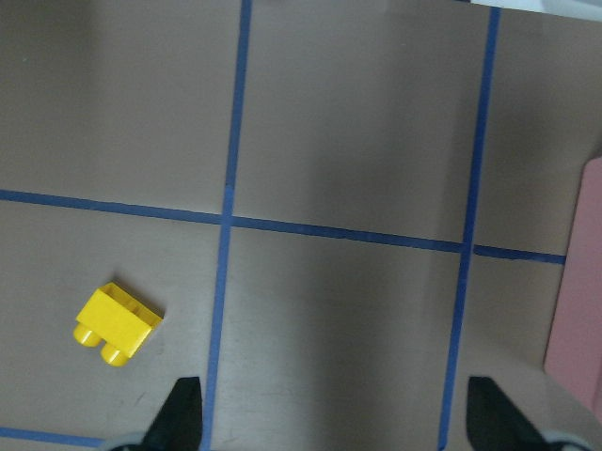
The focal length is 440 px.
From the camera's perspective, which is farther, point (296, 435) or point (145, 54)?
point (296, 435)

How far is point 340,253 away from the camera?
44.0 centimetres

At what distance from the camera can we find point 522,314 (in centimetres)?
44.9

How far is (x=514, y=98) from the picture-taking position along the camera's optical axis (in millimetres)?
434

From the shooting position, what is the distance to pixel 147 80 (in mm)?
423

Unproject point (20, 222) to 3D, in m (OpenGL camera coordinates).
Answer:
(-0.282, 0.003, -0.429)

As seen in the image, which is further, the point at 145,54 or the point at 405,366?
the point at 405,366

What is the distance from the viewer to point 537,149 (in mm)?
438

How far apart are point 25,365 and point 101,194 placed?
0.19m

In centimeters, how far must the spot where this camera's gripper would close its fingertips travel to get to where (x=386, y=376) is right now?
31.3

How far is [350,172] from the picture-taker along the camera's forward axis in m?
0.43

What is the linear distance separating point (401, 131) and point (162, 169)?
0.24 meters

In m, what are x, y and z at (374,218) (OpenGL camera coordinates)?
(0.070, 0.006, -0.439)

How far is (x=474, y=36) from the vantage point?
16.91 inches

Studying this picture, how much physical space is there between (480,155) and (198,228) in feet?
0.96

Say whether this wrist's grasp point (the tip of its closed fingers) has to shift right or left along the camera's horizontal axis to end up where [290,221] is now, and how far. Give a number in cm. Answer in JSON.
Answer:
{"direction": "left", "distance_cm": 2.7}

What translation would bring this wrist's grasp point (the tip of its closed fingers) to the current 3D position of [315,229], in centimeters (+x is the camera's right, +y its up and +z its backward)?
(-0.1, 5.3, -27.8)

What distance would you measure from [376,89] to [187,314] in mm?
294

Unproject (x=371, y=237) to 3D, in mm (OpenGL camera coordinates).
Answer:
(66, -13, -439)

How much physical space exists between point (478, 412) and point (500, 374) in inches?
14.23

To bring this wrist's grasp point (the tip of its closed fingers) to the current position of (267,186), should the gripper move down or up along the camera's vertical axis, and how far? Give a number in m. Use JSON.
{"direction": "up", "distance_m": 0.097}

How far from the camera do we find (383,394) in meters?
0.45

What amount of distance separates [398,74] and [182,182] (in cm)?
23.9

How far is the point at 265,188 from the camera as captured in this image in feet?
1.42
